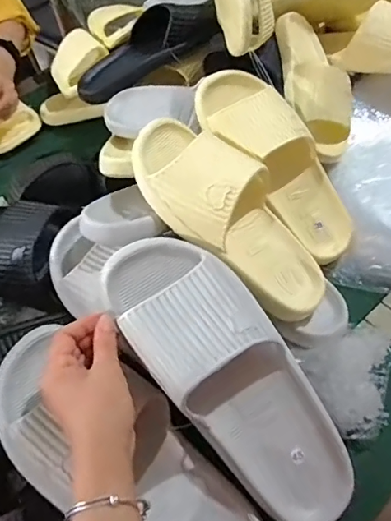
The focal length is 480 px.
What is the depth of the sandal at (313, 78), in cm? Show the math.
Edge pixels: (277, 18), (348, 141)
Physical span ≈ 20.0 cm
Apparent span = √((348 - 277)² + (141 - 18)²) = 142 px
Distance = focal length · physical span / apparent span = 480 · 20.0 / 142 = 67.6 cm
